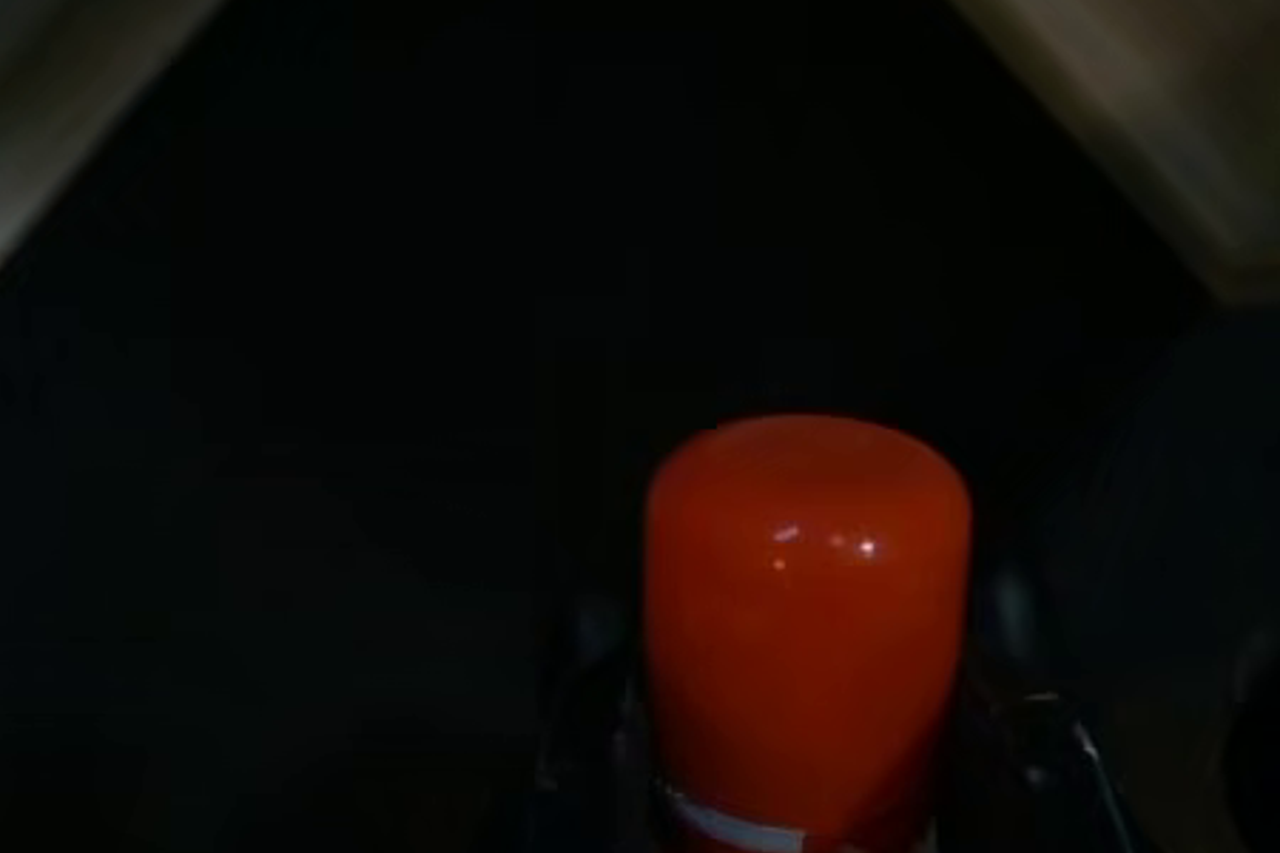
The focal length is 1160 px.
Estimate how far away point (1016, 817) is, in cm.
7.9
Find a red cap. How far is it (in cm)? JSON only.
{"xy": [809, 535], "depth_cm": 8.1}
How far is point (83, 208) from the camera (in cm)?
60.2
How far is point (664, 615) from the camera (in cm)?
8.8
